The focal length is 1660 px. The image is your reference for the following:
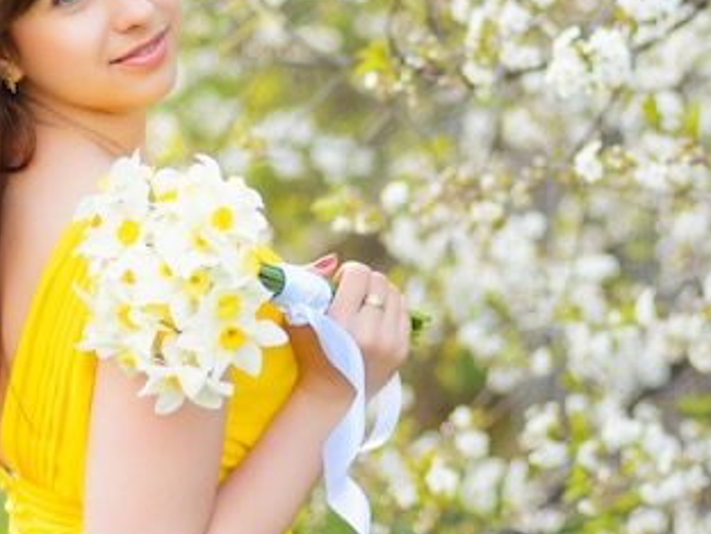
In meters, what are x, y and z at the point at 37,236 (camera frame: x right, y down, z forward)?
(-0.30, -0.03, 1.55)

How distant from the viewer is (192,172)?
1344 millimetres

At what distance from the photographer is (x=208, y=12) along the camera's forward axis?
3375 mm

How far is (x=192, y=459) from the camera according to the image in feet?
4.74

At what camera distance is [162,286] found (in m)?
1.32

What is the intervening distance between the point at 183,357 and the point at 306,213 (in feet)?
10.3

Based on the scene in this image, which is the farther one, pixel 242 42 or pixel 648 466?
pixel 242 42

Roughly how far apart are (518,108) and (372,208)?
1114mm

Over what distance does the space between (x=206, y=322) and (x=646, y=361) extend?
1.90 metres

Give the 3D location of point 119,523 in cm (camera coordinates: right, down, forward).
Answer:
(-20, 22, 144)

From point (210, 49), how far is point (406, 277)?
71 cm

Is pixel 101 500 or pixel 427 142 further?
pixel 427 142

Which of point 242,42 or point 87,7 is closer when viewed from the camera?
point 87,7

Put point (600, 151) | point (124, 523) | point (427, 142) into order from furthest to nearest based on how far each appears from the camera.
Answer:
point (427, 142), point (600, 151), point (124, 523)

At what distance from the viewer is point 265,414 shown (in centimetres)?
165

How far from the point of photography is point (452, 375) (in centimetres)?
472

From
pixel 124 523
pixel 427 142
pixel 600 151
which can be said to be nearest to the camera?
pixel 124 523

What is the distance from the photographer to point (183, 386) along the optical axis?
1.34 metres

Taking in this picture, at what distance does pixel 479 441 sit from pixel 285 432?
1.38 meters

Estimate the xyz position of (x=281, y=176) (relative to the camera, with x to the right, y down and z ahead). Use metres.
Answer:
(-0.21, -0.26, 4.70)

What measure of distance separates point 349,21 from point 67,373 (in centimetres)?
316

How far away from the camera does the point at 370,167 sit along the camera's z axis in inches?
167

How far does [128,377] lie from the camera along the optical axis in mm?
1410
